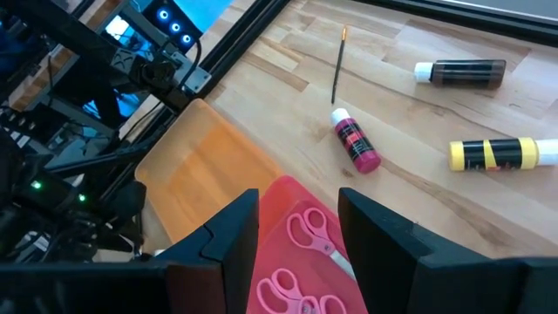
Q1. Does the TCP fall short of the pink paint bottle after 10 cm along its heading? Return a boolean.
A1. true

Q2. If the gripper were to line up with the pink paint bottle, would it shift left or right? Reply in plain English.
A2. To center on the pink paint bottle, the arm must translate right.

